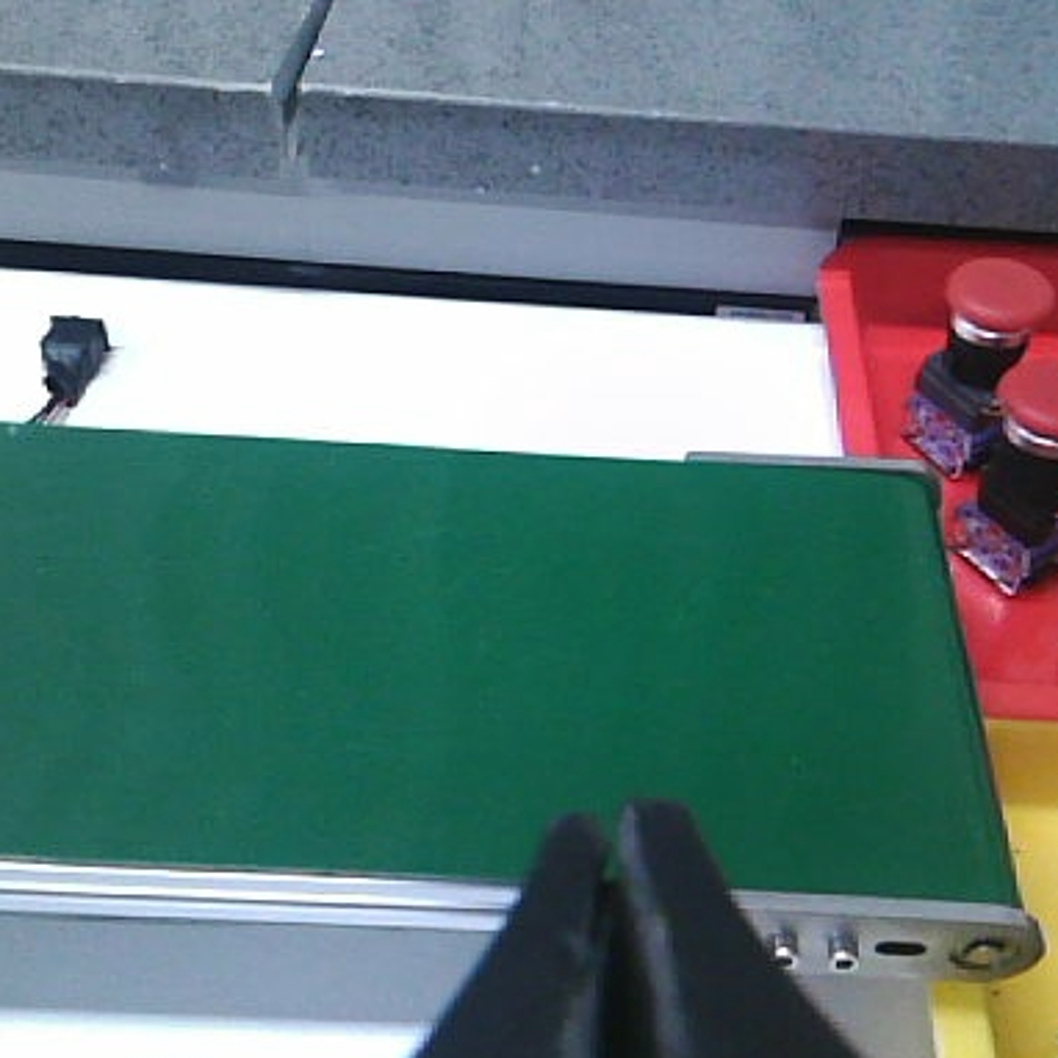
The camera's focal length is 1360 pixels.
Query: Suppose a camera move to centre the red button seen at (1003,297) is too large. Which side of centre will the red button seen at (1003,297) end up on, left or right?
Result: left
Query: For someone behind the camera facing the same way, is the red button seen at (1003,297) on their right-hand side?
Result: yes
